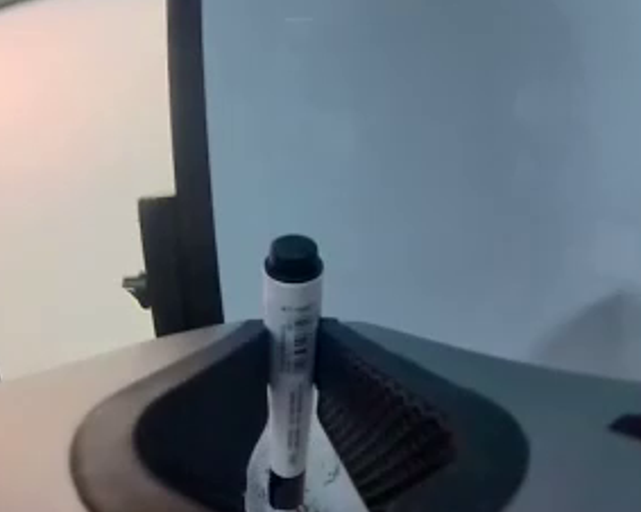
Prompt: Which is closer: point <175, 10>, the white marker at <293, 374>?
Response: white marker at <293, 374>

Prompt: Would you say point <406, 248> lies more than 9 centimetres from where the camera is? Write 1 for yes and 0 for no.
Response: 1

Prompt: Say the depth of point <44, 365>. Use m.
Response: 0.964

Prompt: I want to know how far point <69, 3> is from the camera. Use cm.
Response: 65.3

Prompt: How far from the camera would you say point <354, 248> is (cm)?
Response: 19.4

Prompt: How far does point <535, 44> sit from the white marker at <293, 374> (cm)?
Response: 22.6

